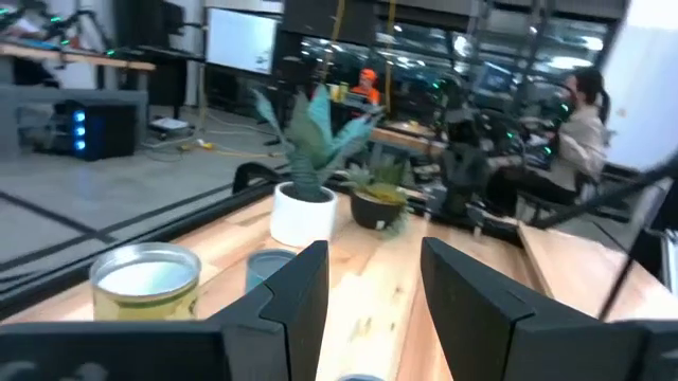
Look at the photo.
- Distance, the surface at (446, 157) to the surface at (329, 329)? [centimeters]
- 36.3 centimeters
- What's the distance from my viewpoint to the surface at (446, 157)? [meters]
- 0.590 meters
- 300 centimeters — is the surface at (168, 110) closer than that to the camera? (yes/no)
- No
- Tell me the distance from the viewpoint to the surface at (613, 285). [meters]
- 0.301 meters
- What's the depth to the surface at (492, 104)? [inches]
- 23.6 inches
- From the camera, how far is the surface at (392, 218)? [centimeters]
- 62.4 centimeters
